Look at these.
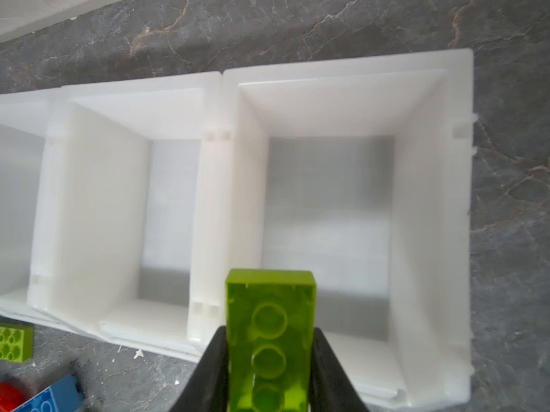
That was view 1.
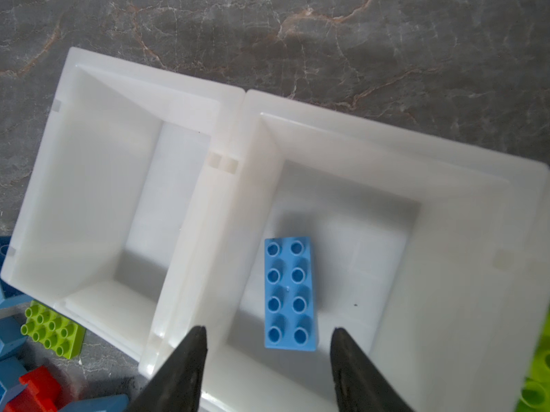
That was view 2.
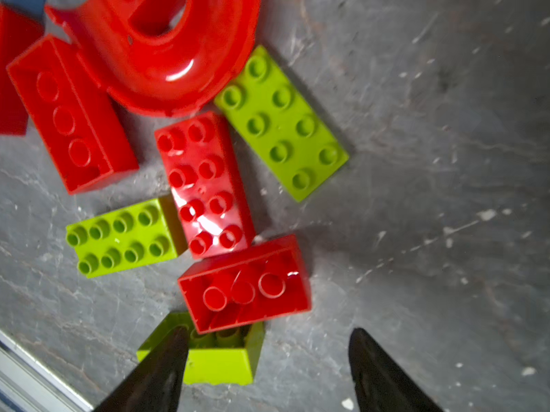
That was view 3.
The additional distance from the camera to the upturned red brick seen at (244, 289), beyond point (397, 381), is 5 cm.
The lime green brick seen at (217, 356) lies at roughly 12 cm from the camera.
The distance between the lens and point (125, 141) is 13 cm.
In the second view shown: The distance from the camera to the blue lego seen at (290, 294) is 15 cm.
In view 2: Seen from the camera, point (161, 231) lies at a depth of 20 cm.
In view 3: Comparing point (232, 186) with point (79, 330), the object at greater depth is point (79, 330).
